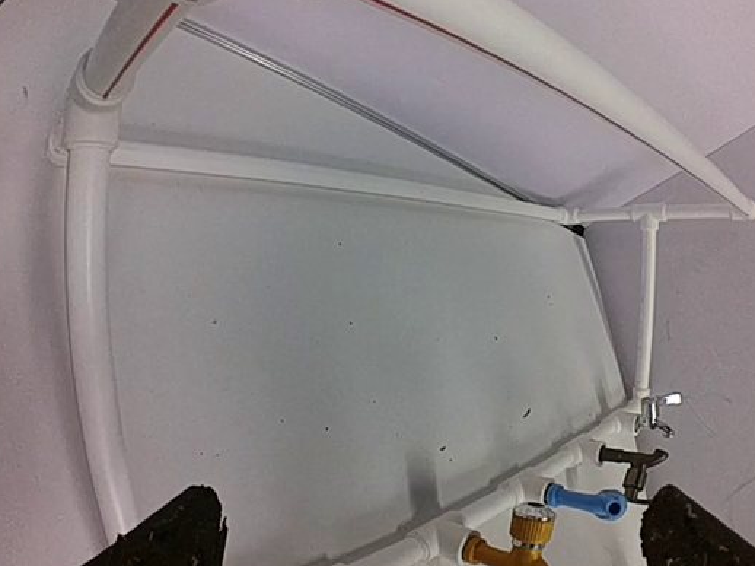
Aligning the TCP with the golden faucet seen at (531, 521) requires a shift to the right.
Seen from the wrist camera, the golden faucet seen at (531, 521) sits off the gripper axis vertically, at 27 centimeters down.
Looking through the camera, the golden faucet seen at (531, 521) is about 37 centimeters away.
